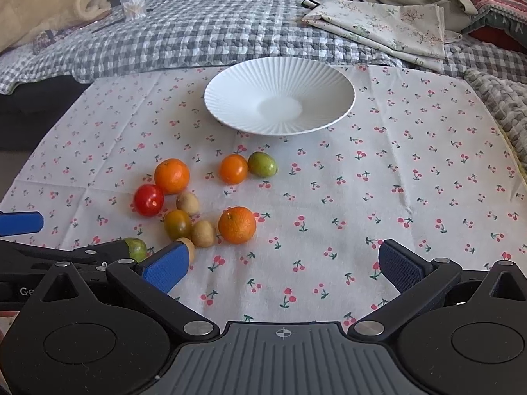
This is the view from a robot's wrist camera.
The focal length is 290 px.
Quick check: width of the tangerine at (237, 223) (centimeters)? 3.6 cm or so.
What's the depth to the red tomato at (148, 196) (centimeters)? The red tomato at (148, 196) sits about 29.1 cm away.
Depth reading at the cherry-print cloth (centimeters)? That's 34.9 cm.
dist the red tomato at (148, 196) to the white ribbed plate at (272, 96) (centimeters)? Straight line: 24.9 cm.
